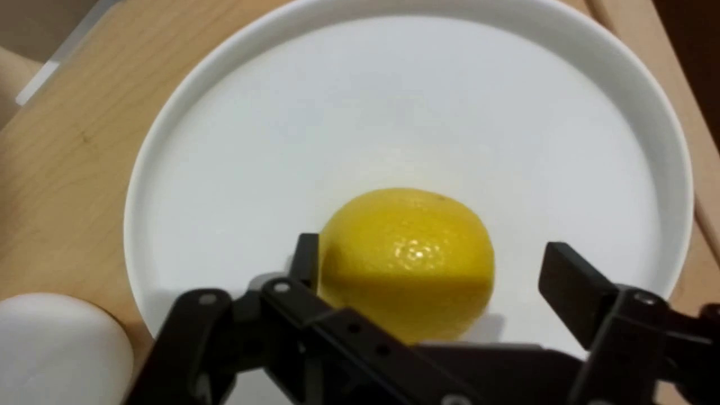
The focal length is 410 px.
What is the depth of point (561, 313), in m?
0.146
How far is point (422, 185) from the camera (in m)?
0.196
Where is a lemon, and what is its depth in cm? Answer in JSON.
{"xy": [405, 253], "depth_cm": 15.4}
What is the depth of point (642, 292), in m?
0.119
